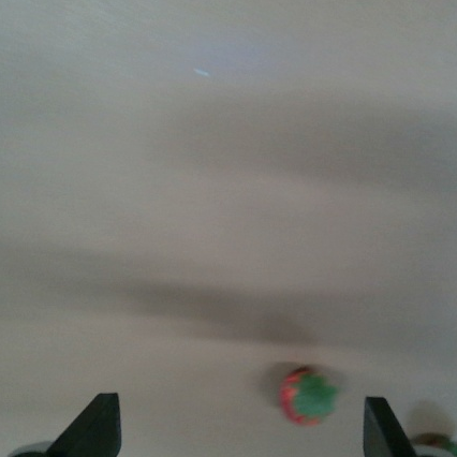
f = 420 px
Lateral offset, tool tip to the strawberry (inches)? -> Centering the tool tip on the strawberry calls for a sideways translation of 1.2 inches to the right.
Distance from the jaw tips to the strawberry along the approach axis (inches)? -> Ignoring sideways offset, the strawberry is ahead of the fingertips along the gripper's axis by 2.5 inches.
